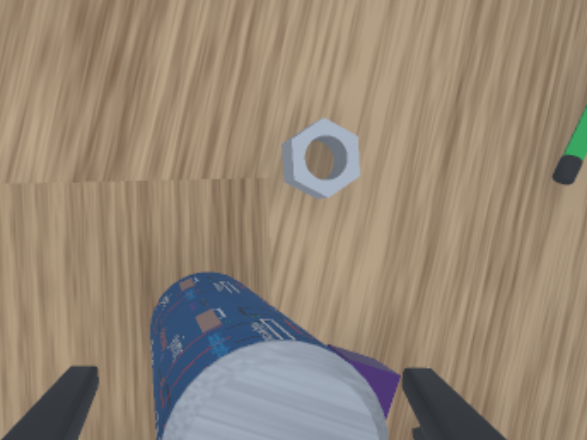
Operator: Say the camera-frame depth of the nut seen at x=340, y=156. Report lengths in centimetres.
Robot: 24.5 centimetres
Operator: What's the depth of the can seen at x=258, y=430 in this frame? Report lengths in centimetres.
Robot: 10.5 centimetres
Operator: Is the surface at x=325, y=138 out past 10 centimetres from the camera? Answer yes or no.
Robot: yes
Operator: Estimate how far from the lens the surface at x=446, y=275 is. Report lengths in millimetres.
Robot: 274 millimetres
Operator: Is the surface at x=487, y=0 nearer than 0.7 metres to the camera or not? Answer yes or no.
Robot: yes
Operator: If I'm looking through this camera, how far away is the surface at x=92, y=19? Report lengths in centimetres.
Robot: 21.8 centimetres
